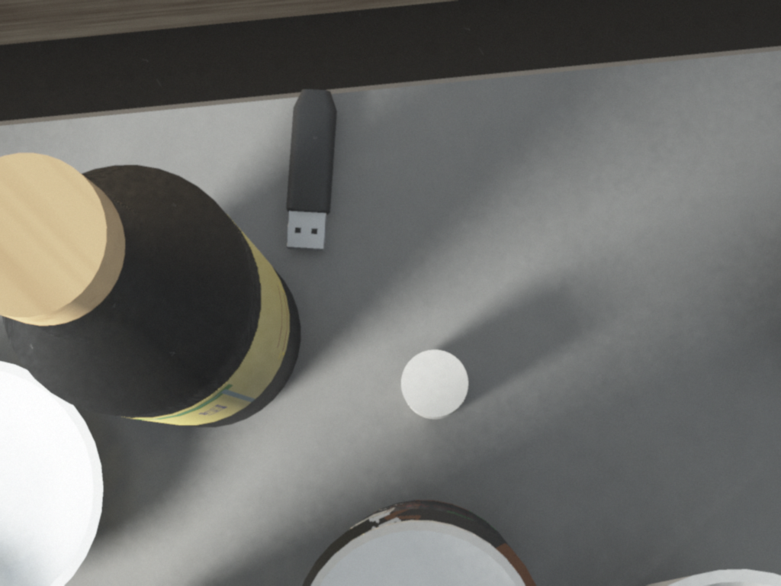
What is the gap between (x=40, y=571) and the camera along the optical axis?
504 millimetres

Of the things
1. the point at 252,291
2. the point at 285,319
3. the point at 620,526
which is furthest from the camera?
the point at 620,526

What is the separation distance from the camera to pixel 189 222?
0.364 metres

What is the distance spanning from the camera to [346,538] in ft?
1.351

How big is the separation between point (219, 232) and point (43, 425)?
0.164 m

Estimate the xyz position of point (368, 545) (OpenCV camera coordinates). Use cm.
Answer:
(-0.5, 6.2, 39.3)

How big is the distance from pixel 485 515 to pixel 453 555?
0.121 m

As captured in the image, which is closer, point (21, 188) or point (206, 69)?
point (21, 188)

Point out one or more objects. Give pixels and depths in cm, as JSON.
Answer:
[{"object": "plug", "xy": [310, 169], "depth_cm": 51.7}]

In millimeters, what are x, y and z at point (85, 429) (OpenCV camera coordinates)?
(-93, 42, 494)

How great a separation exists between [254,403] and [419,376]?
0.165 ft

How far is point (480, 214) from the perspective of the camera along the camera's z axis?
1.713ft

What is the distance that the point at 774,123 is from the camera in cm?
52.2

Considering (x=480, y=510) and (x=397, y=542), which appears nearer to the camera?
(x=397, y=542)

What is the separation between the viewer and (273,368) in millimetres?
467

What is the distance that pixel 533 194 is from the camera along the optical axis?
0.522 meters

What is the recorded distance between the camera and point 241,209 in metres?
0.525

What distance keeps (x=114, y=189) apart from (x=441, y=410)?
6.46 inches
